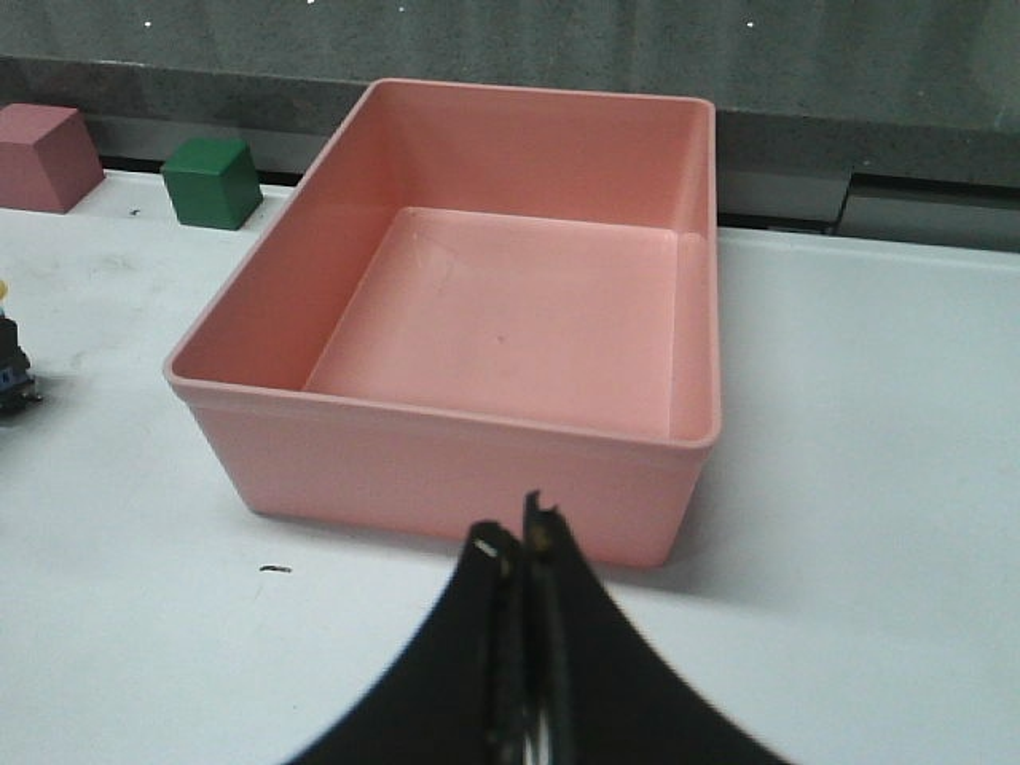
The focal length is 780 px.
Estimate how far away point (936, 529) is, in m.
0.40
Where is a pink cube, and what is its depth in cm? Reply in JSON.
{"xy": [51, 166], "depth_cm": 60.4}
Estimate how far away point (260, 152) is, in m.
0.64
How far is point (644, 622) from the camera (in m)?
0.37
